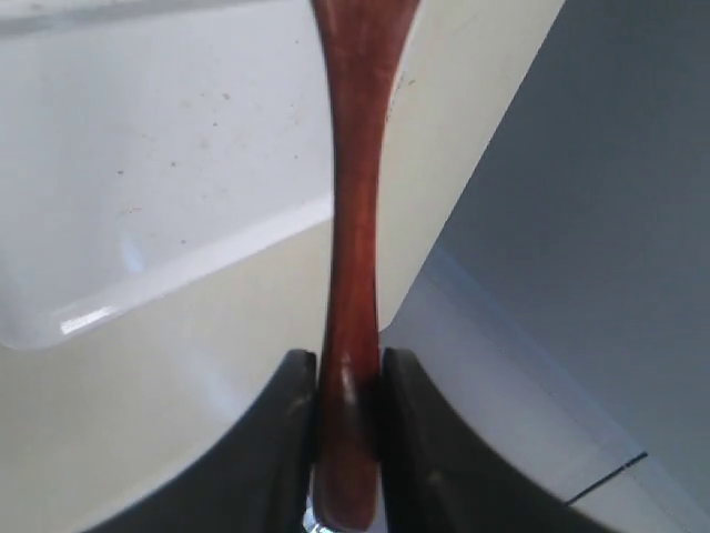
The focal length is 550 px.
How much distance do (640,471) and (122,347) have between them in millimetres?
855

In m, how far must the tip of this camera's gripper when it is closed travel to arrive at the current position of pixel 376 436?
0.015

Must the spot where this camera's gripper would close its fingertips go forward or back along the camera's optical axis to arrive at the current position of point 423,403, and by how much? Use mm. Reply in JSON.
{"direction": "back", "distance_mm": 28}

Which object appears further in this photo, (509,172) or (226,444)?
(509,172)

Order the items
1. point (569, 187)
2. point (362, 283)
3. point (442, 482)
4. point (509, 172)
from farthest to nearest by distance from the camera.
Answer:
point (509, 172) → point (569, 187) → point (362, 283) → point (442, 482)

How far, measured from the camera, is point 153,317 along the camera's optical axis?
37.4cm

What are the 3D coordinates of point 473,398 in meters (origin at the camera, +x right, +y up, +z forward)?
(0.228, -0.294, 1.048)

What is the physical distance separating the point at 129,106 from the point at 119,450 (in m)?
0.356

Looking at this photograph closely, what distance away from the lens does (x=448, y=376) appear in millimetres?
1064

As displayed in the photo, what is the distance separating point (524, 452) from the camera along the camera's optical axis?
1.022m

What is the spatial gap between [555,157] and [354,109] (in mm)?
748

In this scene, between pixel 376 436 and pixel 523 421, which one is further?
pixel 523 421

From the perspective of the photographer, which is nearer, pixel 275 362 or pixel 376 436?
pixel 376 436

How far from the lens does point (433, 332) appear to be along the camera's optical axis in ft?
3.476

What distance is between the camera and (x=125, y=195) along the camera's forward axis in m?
0.279

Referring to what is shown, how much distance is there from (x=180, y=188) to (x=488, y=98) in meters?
0.308

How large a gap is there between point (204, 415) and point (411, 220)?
0.956 ft

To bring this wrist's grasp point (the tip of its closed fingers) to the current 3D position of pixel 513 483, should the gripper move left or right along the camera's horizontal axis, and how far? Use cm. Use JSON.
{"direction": "right", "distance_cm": 2.1}

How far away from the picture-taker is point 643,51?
2.105 ft

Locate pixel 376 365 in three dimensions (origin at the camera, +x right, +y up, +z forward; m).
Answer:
(0.004, -0.024, 0.106)

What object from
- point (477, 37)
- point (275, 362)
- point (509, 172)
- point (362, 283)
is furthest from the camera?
point (509, 172)

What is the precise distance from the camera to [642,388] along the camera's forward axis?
82.8 centimetres

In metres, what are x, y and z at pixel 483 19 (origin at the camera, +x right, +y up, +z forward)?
(0.094, 0.162, 0.399)

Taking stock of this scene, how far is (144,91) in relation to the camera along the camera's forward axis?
244 mm

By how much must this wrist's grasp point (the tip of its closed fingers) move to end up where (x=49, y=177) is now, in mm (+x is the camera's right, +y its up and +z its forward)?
(-133, 61, 122)

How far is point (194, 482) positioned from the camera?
0.227 ft

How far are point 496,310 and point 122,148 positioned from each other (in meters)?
0.817
